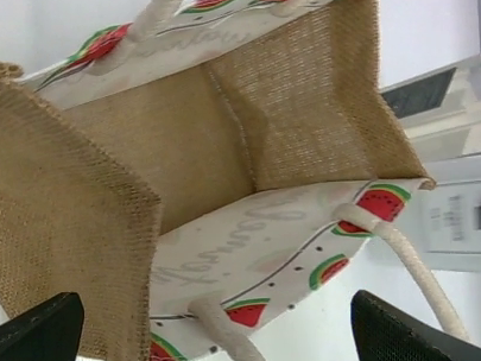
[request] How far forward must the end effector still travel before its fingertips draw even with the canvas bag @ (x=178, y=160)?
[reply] 182 mm.
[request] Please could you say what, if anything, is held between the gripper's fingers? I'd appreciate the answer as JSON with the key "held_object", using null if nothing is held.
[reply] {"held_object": null}
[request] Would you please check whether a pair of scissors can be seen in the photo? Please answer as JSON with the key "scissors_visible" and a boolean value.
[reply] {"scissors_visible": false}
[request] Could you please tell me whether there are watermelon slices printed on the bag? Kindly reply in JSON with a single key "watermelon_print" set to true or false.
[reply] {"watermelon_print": true}
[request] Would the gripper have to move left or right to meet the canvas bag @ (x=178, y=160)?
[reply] Left.
